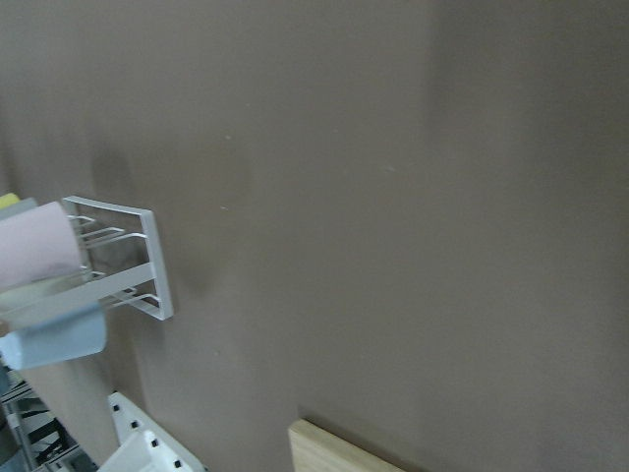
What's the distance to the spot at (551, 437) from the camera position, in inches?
10.4 in.
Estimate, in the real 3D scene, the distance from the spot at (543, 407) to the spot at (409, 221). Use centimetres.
13.3 cm.
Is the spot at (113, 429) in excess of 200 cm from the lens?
Nope.
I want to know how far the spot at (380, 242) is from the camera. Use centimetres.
30.6 cm.
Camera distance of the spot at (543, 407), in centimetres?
26.3 cm.
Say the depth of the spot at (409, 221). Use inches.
11.3 in.
